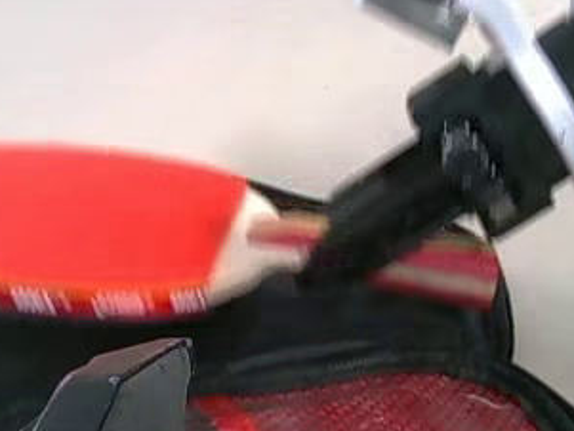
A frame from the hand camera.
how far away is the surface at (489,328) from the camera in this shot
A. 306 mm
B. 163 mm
A. 306 mm
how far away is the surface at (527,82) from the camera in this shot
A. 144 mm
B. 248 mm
B. 248 mm
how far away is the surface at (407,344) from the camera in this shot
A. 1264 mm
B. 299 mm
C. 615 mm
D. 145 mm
B. 299 mm
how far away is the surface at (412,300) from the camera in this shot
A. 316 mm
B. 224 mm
A. 316 mm
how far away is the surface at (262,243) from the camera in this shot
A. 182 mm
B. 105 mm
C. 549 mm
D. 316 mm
D. 316 mm
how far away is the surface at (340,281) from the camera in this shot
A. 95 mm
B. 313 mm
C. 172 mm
B. 313 mm
